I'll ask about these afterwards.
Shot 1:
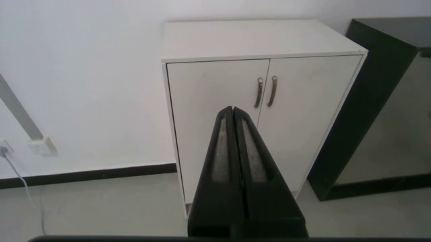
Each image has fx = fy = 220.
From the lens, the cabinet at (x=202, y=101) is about 57.9cm away.
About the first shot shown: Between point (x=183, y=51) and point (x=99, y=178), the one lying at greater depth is point (x=99, y=178).
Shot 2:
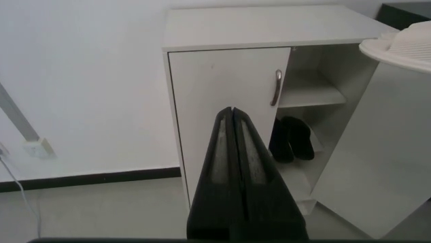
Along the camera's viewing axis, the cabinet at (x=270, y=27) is 50.5cm out.
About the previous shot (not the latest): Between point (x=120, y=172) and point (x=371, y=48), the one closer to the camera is point (x=371, y=48).
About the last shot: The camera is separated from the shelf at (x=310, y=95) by 68.3cm.
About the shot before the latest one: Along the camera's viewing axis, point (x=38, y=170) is 106.7cm out.
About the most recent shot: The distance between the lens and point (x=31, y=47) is 66.4cm.
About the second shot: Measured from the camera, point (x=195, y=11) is 61.8cm away.
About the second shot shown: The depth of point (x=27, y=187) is 105.0cm.
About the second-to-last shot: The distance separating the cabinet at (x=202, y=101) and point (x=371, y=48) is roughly 60.1cm.
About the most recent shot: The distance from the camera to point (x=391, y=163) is 61.6cm.
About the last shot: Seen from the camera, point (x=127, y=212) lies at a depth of 99.7cm.
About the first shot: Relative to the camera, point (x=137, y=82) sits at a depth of 84.0cm.
